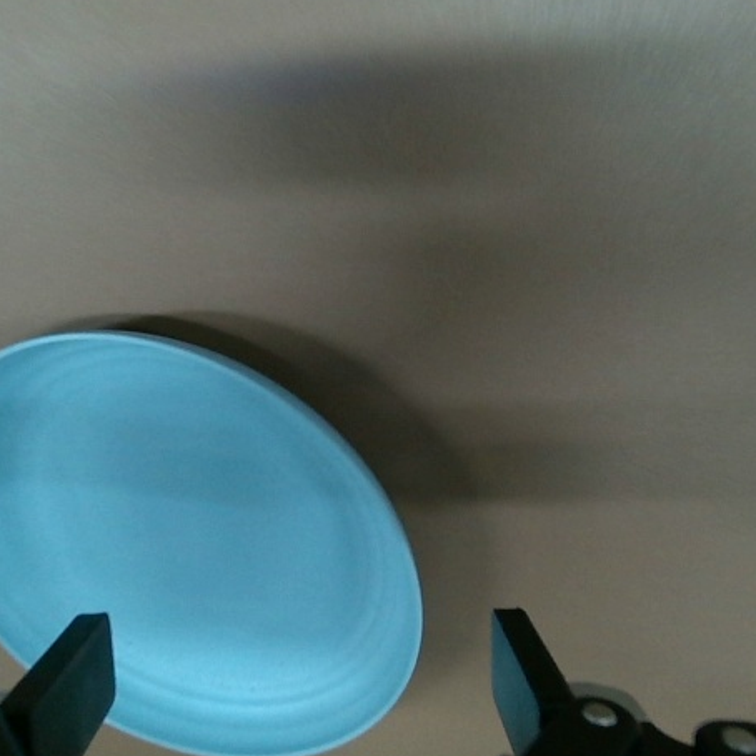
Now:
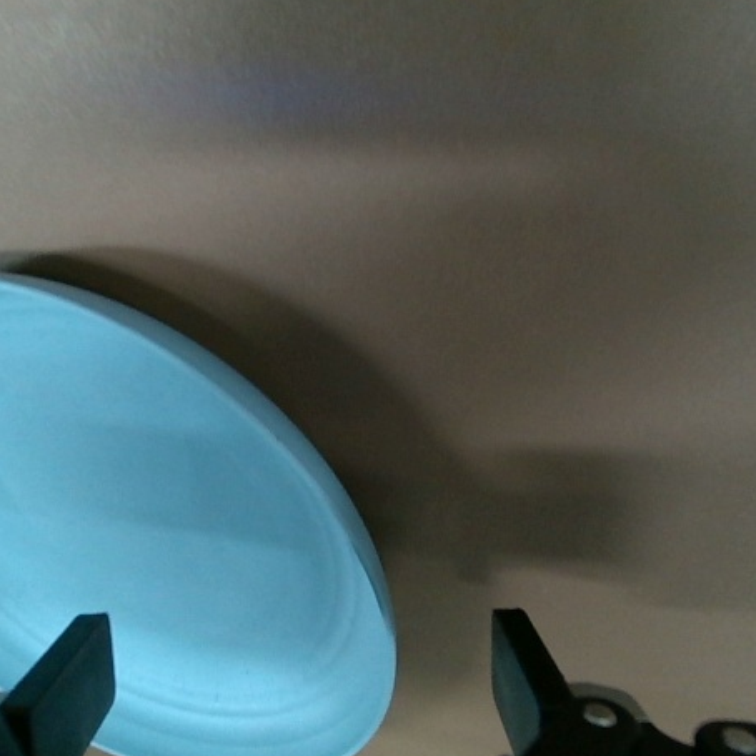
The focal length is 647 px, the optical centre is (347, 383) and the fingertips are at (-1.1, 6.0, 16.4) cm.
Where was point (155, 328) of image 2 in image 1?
[224, 358]
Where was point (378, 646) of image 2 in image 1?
[402, 623]
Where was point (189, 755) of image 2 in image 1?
[225, 740]
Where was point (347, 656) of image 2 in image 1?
[373, 638]
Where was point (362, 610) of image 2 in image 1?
[387, 596]
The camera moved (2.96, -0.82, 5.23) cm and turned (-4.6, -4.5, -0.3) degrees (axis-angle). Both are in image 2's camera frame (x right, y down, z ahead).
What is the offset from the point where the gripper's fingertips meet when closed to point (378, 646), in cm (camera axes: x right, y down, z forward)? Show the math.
Match in image 1: (402, 623)
Lens distortion: small
Without the rotation = (402, 623) rotated by (4.6, 4.5, 0.3) degrees = (450, 568)
Disparity in y = 568 - 646 = -78 px
Pixels from centre = 568 - 383 = 185 px
Depth = (focal length * move down - pixels from centre * move ahead) / disparity = (647 * (-0.82) - 185 * 5.23) / (-78) = (-530.54 - 967.55) / (-78) = -1498.09 / (-78) = 19.2 cm
Right of the camera = (x - centre x) * depth / focal length = (378 - 347) * 19.2 / 647 = 0.9 cm
Down from the camera = (y - centre y) * depth / focal length = (646 - 383) * 19.2 / 647 = 7.8 cm
From the fingertips = (right, down, depth) - fingertips = (0.9, 7.8, 19.2) - (-1.1, 6.0, 16.4) = (2.0, 1.8, 2.8) cm
Is that point where the fingertips would close? no
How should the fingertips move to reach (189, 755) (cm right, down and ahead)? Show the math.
Match in image 1: (225, 740)
Lens distortion: small
Without the rotation = (225, 740) rotated by (4.6, 4.5, 0.3) degrees = (279, 671)
Disparity in x = 279 - 189 = 90 px
Pixels from centre = 279 - 347 = -68 px
Depth = (focal length * move right - pixels from centre * move ahead) / disparity = (647 * 2.96 - (-68) * 5.23) / 90 = (1915.12 - (-355.64)) / 90 = 2270.76 / 90 = 25.2 cm
Right of the camera ~ -6.3 cm
Down from the camera ~ 14.6 cm
From the fingertips = (right, down, depth) - fingertips = (-6.3, 14.6, 25.2) - (-1.1, 6.0, 16.4) = (-5.2, 8.6, 8.8) cm
Is that point where the fingertips would close? no
